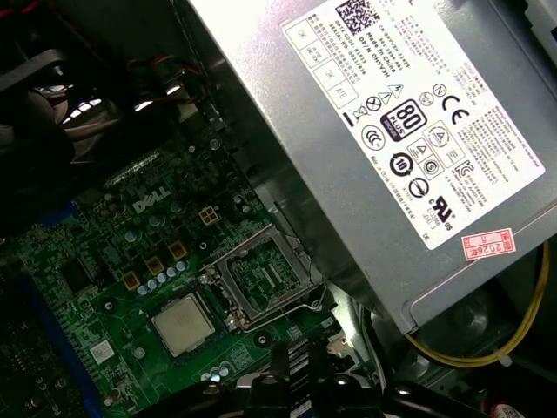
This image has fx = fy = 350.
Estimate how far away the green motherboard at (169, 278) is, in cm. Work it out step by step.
Actual size ~ 16.0 cm
Endpoints: (66, 336), (274, 221)
Size in the image = sqrt((274 - 66)**2 + (336 - 221)**2) = 238 px
Distance from the camera = focal length * actual size / size in the image = 350 * 16.0 / 238 = 23.5 cm
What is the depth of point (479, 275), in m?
0.097
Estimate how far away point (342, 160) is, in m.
0.099
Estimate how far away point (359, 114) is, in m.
0.099
